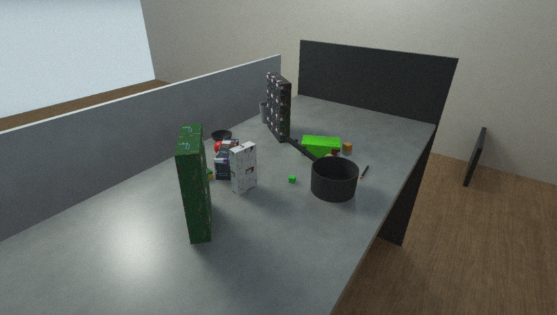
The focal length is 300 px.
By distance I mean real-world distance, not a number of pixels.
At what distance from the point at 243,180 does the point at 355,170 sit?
41.2 centimetres

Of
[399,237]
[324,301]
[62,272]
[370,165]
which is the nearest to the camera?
[324,301]

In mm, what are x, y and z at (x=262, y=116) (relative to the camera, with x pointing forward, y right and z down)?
(1624, -87, -223)

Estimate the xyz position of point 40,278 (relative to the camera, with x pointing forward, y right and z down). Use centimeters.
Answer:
(76.8, -61.1, 31.1)

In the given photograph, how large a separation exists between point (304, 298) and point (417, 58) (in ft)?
4.565

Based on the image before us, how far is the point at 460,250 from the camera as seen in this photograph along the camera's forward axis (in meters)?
2.111

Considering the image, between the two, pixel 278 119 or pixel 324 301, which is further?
pixel 278 119

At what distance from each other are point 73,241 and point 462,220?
8.447 ft

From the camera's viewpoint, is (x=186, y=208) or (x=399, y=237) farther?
(x=399, y=237)

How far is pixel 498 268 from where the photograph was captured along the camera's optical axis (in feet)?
6.487

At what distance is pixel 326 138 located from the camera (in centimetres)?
136.2

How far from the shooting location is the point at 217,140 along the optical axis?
1406 millimetres

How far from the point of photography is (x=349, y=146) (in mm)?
1365

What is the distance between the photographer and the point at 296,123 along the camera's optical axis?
165.8cm

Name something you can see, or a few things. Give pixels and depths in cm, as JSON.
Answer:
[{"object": "box", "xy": [321, 145], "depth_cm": 130.0}]

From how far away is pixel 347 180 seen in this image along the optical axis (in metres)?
1.008

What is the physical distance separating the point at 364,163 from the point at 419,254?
1.184 metres

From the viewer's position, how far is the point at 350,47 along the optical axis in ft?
5.770
